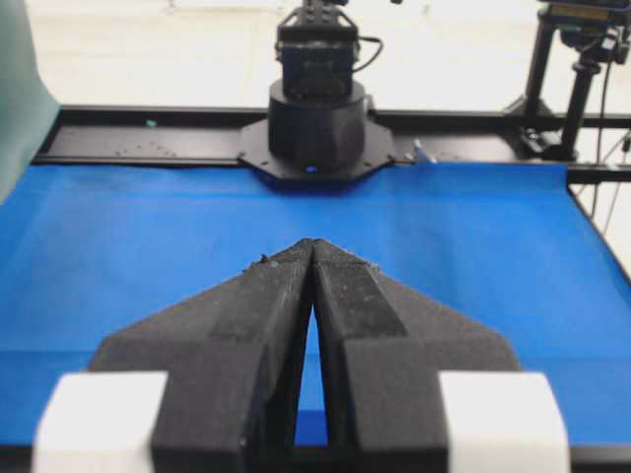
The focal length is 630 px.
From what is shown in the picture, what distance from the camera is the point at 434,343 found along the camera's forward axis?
89 millimetres

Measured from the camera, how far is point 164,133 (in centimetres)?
90.8

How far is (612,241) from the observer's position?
689mm

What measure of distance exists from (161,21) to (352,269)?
3736 mm

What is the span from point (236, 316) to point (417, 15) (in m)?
3.701

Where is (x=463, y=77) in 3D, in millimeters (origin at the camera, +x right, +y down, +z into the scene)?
(692, -678, 2738)

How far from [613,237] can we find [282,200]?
37.8 centimetres

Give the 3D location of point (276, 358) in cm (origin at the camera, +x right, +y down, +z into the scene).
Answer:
(-0.5, 2.1, 10.7)

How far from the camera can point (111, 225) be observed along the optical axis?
707 millimetres

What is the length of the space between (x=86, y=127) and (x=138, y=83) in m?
1.962

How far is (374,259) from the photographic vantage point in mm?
657

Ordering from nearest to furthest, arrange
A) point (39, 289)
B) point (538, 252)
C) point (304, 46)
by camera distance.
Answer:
point (39, 289) < point (538, 252) < point (304, 46)

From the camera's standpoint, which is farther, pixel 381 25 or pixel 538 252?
pixel 381 25

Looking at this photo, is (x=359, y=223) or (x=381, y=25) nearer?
(x=359, y=223)

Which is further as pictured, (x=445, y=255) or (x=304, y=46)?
(x=304, y=46)

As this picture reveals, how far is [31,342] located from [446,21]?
3.312 metres

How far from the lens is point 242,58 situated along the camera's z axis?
120.29 inches

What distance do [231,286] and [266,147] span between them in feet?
2.296

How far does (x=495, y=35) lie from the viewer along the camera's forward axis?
324.0cm

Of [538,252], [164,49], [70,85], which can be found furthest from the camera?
[164,49]

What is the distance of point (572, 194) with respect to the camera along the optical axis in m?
0.768

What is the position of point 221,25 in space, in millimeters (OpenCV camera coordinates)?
(-472, -1166, 3520)

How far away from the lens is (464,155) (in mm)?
862
